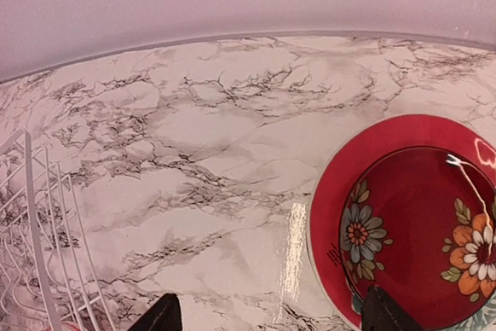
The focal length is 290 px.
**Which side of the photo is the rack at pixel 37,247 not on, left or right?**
right

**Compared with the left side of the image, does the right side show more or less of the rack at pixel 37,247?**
less

